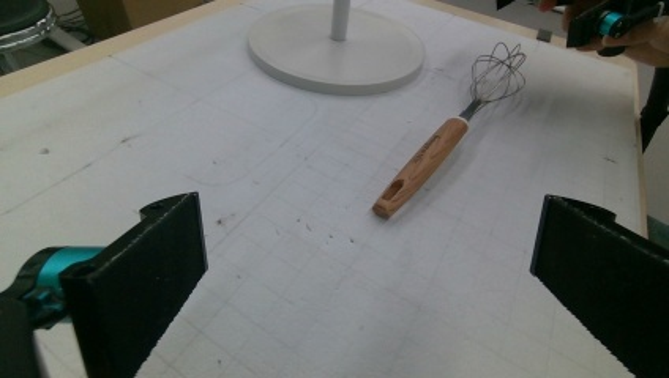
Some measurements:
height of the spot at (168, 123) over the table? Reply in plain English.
Relative to the table, the height of the spot at (168, 123) is 0 mm.
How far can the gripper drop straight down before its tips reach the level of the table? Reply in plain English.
To bring its tips level with the table, the hand must descend 105 mm.
